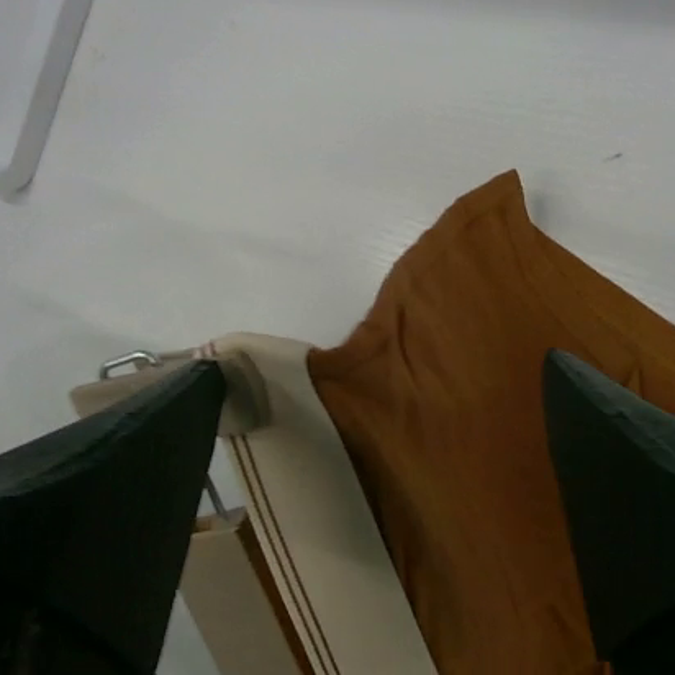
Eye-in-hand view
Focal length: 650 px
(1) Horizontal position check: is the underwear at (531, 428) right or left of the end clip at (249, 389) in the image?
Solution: Right.
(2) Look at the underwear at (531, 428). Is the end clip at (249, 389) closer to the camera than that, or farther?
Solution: Closer.
